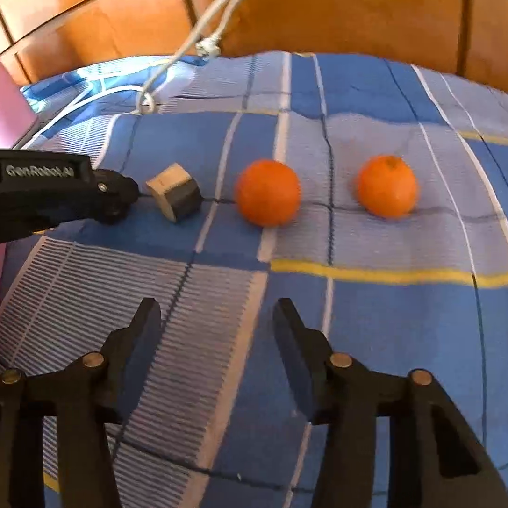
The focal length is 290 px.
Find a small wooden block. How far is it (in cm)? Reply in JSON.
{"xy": [174, 189], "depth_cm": 16.9}
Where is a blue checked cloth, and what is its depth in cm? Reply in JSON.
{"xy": [441, 282], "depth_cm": 11.7}
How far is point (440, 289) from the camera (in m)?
0.12
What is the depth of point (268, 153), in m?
0.20
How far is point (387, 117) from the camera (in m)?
0.21
